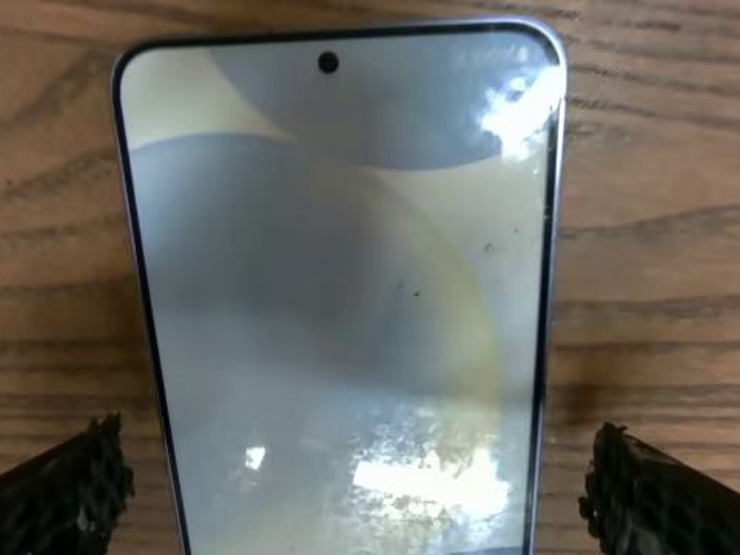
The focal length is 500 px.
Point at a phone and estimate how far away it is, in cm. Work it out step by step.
Location: (339, 154)
Edges: (143, 290), (551, 286)
Apparent size = sqrt((551 - 143)^2 + (290 - 286)^2) = 408 px
Physical size ≈ 7.6 cm
Depth = focal length * physical size / apparent size = 500 * 7.6 / 408 = 9.3 cm
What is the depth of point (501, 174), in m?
0.085
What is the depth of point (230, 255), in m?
0.092
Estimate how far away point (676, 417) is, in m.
0.105
